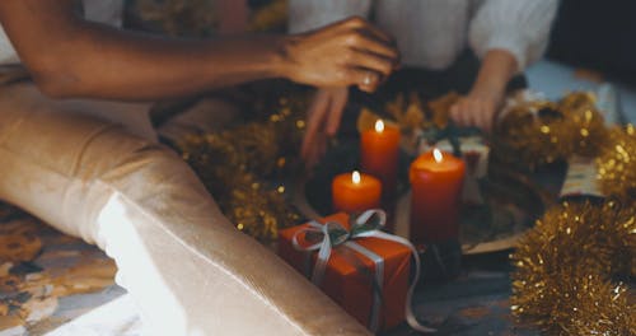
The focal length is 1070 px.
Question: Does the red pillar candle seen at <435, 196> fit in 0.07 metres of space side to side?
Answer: yes

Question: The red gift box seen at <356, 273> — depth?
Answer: I'd estimate 107.7 centimetres.

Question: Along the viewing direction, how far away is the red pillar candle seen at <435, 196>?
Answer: The red pillar candle seen at <435, 196> sits about 121.2 centimetres away.

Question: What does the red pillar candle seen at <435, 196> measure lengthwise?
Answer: Estimated 10.5 centimetres.

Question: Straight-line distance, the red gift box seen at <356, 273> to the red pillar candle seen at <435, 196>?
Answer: The distance is about 18.0 centimetres.

